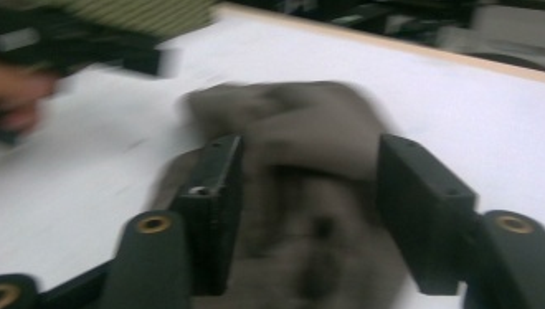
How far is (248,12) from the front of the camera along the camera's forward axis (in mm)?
638

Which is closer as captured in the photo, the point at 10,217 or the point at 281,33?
the point at 10,217

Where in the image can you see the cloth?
(298,136)

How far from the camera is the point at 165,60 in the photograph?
0.872 ft

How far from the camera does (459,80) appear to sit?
399 millimetres

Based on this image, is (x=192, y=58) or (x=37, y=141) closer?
(x=37, y=141)

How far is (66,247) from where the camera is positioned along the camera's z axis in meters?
0.23

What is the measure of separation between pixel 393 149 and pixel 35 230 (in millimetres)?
241

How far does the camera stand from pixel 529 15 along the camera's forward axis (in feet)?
4.72

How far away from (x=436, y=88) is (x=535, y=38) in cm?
148.8

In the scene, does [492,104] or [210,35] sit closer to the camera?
[492,104]

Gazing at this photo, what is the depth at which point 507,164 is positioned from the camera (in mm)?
278

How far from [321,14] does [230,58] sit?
222.5 centimetres

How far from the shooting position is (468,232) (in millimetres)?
72

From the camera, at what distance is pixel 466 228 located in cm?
7.2

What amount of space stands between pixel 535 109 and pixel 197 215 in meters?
0.39

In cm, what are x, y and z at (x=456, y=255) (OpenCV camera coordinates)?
(3.8, 2.1, 7.4)

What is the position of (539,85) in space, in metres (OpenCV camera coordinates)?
(0.293, -0.076, 0.385)
